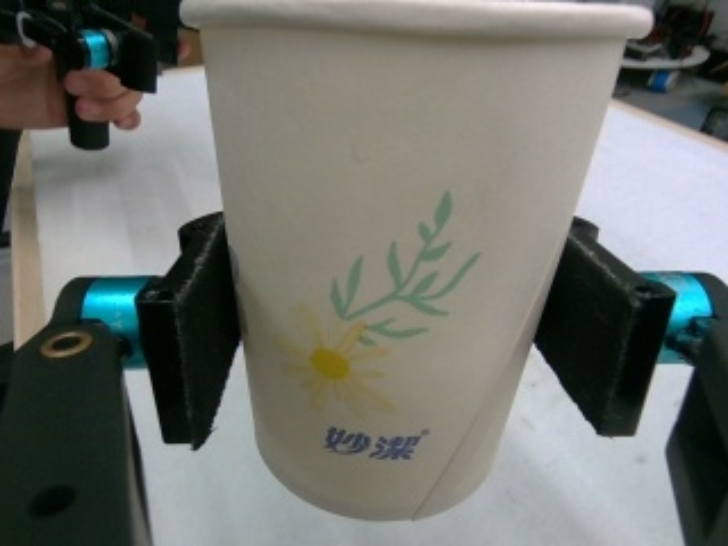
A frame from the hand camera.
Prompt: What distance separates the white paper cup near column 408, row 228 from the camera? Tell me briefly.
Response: About 6.3cm.

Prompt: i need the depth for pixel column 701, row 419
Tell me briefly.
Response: I'd say 6.8cm.

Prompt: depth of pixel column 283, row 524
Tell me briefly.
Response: Around 16.4cm.

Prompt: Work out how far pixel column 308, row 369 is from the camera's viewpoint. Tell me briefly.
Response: Pixel column 308, row 369 sits about 7.7cm away.

